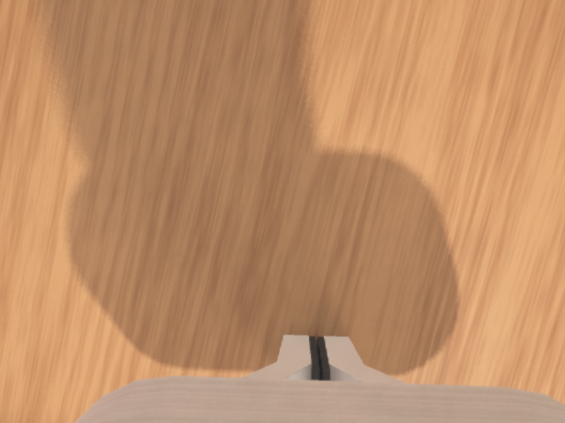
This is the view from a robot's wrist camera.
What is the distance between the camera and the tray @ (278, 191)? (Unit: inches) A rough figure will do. 6 inches
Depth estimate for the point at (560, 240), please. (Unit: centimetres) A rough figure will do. 14 centimetres
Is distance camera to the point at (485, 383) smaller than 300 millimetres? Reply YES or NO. YES
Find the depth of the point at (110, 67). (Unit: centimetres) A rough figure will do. 14 centimetres
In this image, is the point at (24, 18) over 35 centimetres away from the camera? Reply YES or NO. NO
